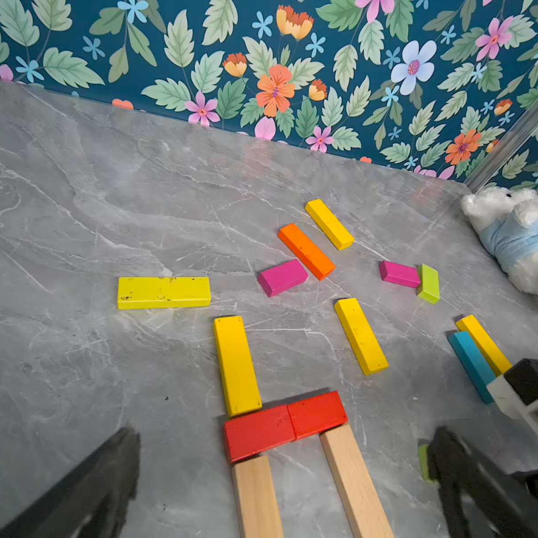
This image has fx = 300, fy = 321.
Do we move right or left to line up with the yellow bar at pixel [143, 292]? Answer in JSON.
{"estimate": "left"}

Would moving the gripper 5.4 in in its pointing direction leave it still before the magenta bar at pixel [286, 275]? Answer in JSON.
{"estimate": true}

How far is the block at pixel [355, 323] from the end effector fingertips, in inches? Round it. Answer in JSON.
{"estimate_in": 11}

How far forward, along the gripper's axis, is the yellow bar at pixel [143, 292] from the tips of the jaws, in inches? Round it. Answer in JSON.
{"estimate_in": 8}

